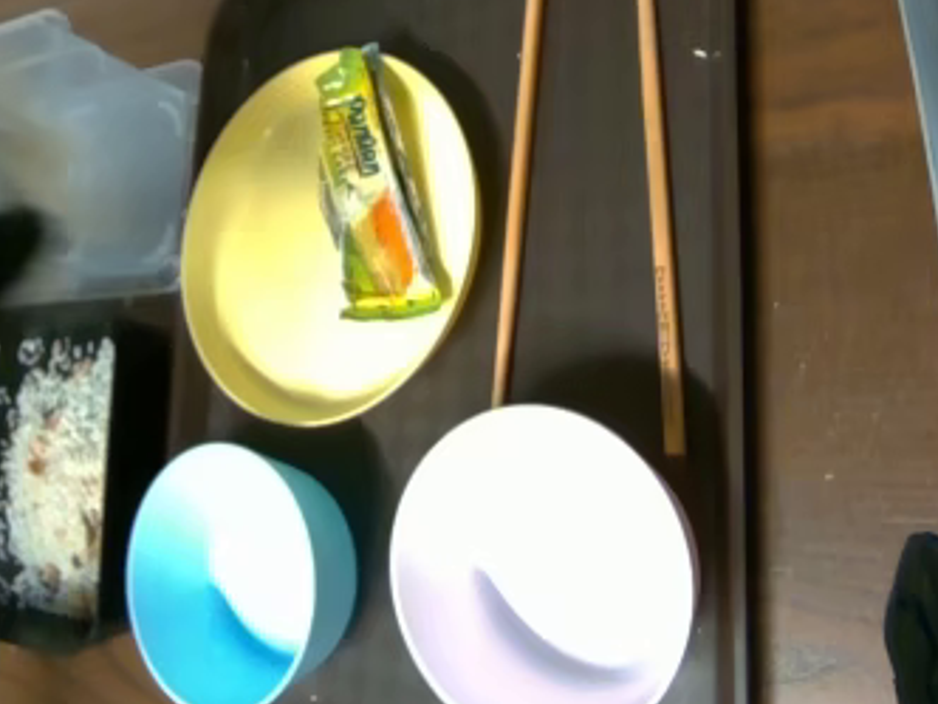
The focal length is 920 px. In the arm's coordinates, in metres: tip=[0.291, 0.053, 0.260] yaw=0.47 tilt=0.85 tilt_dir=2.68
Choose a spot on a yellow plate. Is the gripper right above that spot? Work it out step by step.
Yellow plate: pixel (306, 368)
Going straight down, the gripper lands at: (866, 528)
Error right in the image ≈ -0.248 m
Error up in the image ≈ 0.071 m
Image right, in the arm's axes = (cos(yaw), sin(yaw)) = (cos(0.47), sin(0.47)) = (0.892, 0.453)
Image up, in the arm's axes = (-sin(yaw), cos(yaw)) = (-0.453, 0.892)
Move = error right * image right + error up * image up = -0.248 * (0.892, 0.453) + 0.071 * (-0.453, 0.892) = (-0.253, -0.049) m
Goal = tip + move = (0.291, 0.053) + (-0.253, -0.049) = (0.038, 0.004) m
Distance to move = sqrt((-0.253)^2 + (-0.049)^2) = 0.258 m
Lined up (within 0.02 m)? 0.258 >= 0.02, so no
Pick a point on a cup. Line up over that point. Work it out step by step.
Cup: pixel (244, 581)
Going straight down, the gripper lands at: (866, 528)
Error right in the image ≈ -0.286 m
Error up in the image ≈ -0.032 m
Image right, in the arm's axes = (cos(yaw), sin(yaw)) = (cos(0.47), sin(0.47)) = (0.892, 0.453)
Image up, in the arm's axes = (-sin(yaw), cos(yaw)) = (-0.453, 0.892)
Move = error right * image right + error up * image up = -0.286 * (0.892, 0.453) + (-0.032) * (-0.453, 0.892) = (-0.241, -0.158) m
Goal = tip + move = (0.291, 0.053) + (-0.241, -0.158) = (0.050, -0.105) m
Distance to move = sqrt((-0.241)^2 + (-0.158)^2) = 0.288 m
Lined up already (within 0.02 m)? 0.288 >= 0.02, so no
